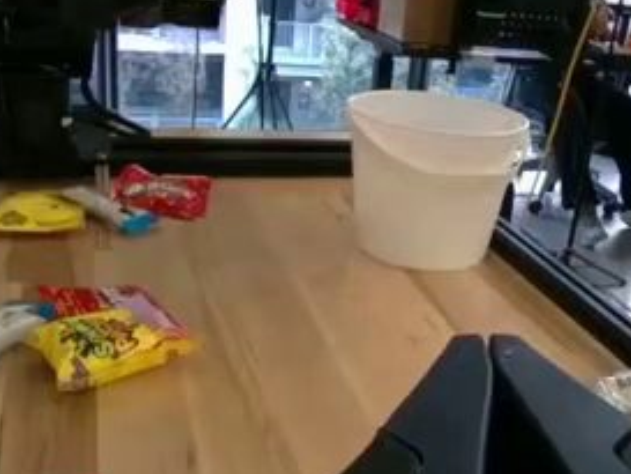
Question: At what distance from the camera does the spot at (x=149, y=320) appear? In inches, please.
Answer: Maybe 17.5 inches.

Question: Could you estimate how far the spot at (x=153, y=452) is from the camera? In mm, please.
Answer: The depth is 372 millimetres.

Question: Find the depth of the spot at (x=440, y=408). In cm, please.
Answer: Roughly 7.8 centimetres.

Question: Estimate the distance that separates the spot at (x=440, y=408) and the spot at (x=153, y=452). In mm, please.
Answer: About 319 millimetres.

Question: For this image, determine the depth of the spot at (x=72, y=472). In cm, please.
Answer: Roughly 35.6 centimetres.

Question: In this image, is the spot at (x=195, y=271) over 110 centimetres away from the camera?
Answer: No.

